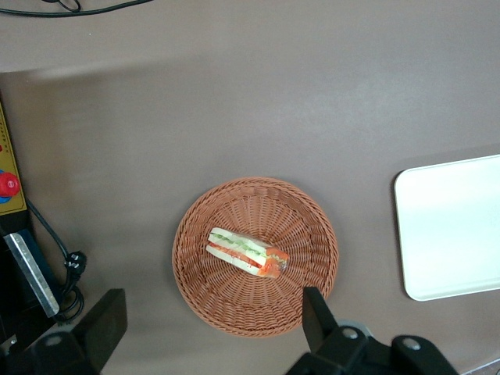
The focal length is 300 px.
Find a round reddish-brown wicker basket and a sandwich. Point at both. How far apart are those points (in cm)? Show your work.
Round reddish-brown wicker basket: pixel (234, 305), depth ≈ 58.4 cm
Sandwich: pixel (247, 251), depth ≈ 48.5 cm
Offset across the image ≈ 12.7 cm
Depth offset = 58.4 − 48.5 = 9.9 cm
Total distance = √(offset across the image² + depth offset²) = √(12.7² + 9.9²) = 16.1 cm
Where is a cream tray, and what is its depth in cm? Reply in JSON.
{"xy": [453, 235], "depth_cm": 58.5}
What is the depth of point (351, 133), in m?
0.566
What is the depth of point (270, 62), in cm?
55.2
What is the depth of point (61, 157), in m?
0.566
